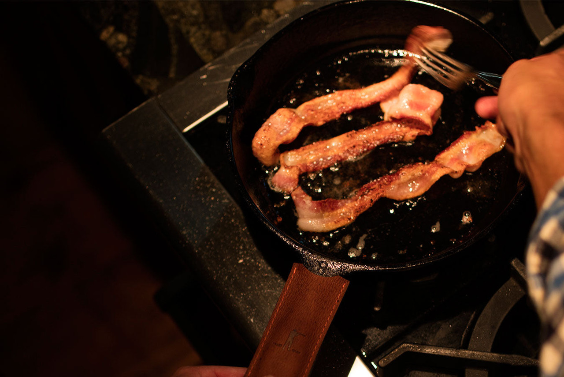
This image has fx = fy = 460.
In this image, the depth of the strip of bacon at (x=400, y=181) is roughly 0.40m.
In this image, the depth of the metal fork is roughly 0.43m.
In this image, the depth of the spot at (x=558, y=80) is roughly 0.28m.
In this image, the depth of the spot at (x=476, y=153) is roughly 0.40m.
In this image, the depth of the spot at (x=530, y=35) is roughly 0.45m.
In this image, the depth of the spot at (x=320, y=116) is roughly 0.43m.
The distance of the strip of bacon at (x=400, y=181) from the metal fork at (x=453, y=70) is about 0.12m.
A straight line from the spot at (x=530, y=35) to the spot at (x=476, y=153) would be 0.15m long.
